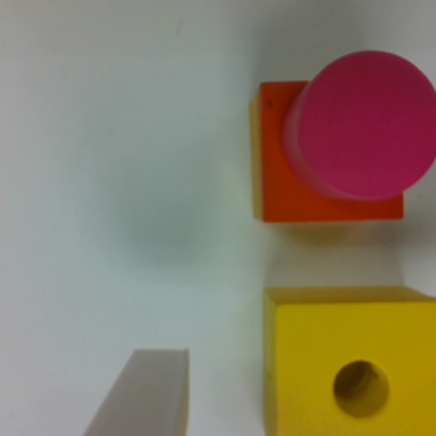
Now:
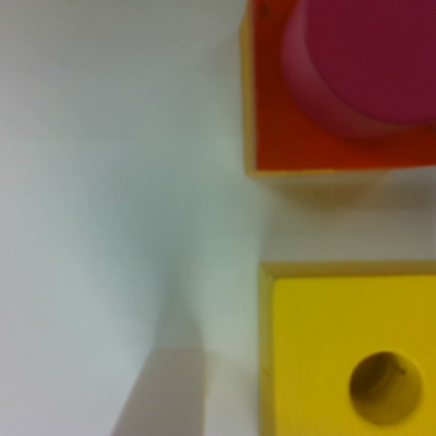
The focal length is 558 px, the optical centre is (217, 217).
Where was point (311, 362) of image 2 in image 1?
[304, 368]
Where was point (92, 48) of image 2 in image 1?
[133, 119]
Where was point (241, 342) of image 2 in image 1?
[250, 351]
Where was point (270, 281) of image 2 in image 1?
[273, 306]
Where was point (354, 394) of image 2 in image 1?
[338, 393]
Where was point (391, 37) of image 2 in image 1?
[360, 138]
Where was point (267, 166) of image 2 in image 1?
[271, 219]
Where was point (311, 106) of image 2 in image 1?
[304, 178]
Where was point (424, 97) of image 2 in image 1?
[384, 180]
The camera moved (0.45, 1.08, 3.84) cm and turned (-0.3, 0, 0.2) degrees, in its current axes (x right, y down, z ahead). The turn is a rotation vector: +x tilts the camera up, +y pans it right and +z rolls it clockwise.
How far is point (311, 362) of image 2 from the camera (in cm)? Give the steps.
In image 1: (304, 368)
Lens distortion: small
Corrected for the turn = (304, 368) rotated by (0.3, 0, -0.2) degrees = (304, 365)
Disparity in x = 304 - 311 = -7 px, too small to triangulate
Depth by eye ≈ 12.4 cm
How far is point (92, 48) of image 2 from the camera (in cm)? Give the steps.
In image 1: (133, 119)
Lens distortion: small
Corrected for the turn = (133, 119) rotated by (0.3, 0, -0.2) degrees = (133, 116)
Disparity in y = 116 - 48 = 68 px
Pixels from centre = 116 - 217 = -101 px
Depth = (focal length * move down - pixels from centre * move ahead) / disparity = (558 * 1.08 - (-101) * 3.84) / 68 = (602.64 - (-387.84)) / 68 = 990.48 / 68 = 14.6 cm
